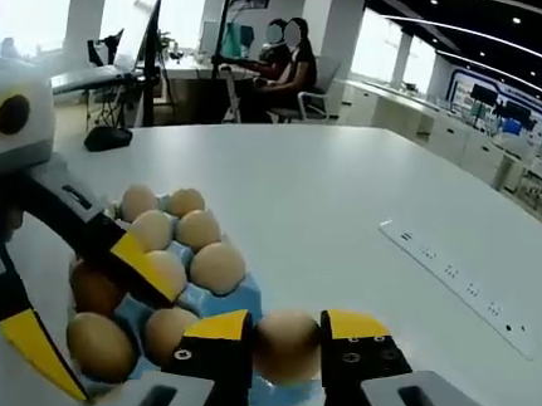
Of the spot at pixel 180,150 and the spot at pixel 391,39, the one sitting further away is the spot at pixel 391,39.
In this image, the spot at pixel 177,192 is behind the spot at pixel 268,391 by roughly 0.125 m.
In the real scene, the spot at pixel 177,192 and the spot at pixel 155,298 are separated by 0.138 m, point to point.
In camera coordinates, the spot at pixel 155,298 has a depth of 0.135 m.
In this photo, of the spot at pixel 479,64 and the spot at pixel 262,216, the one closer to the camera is the spot at pixel 262,216.
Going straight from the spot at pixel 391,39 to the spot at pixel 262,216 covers 6.287 m.
